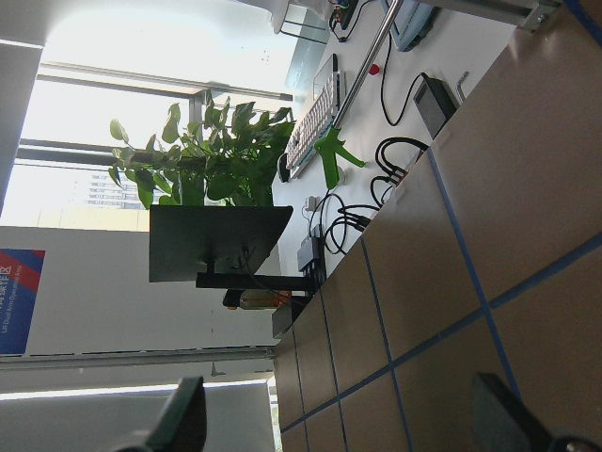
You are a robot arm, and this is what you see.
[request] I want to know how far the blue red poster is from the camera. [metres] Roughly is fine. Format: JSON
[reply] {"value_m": 2.33}
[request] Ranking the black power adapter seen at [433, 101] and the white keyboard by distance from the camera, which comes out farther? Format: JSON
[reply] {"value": "white keyboard"}
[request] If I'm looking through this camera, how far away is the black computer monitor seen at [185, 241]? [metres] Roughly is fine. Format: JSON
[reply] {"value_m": 1.06}
